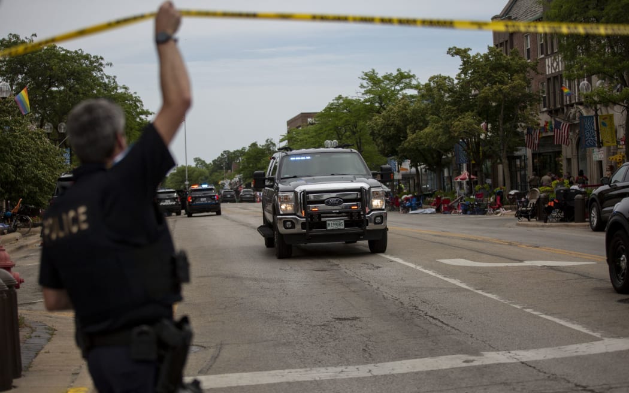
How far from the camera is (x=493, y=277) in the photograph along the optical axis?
42.8ft

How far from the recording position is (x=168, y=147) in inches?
132

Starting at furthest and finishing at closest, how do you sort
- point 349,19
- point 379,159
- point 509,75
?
point 379,159 > point 509,75 > point 349,19

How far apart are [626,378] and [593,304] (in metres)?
3.68

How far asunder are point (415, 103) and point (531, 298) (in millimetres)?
50680

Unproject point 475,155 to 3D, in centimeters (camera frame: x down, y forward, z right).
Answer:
(-233, 4884, 914)

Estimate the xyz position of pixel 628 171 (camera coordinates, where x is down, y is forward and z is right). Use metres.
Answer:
(-0.64, 21.66, 7.92)

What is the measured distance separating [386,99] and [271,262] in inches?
2193

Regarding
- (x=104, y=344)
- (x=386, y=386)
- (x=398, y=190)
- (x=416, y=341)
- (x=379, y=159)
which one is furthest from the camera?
(x=379, y=159)

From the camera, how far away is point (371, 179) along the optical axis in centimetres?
1716

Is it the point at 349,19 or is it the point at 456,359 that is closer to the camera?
the point at 349,19

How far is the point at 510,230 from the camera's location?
25.9 m

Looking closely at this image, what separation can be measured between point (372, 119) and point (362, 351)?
195ft

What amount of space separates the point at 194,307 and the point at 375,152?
6476 cm

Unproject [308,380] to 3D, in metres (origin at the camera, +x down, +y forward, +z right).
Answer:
(1.49, 6.96, -0.05)

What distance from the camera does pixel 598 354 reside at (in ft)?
24.6

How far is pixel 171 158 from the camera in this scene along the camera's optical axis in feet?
11.1

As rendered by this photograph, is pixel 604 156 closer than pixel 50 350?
No

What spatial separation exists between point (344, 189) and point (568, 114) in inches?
1417

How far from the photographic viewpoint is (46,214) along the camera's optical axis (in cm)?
341

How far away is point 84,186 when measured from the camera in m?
3.35

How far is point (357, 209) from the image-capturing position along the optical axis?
1633 cm

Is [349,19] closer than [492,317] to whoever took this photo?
Yes
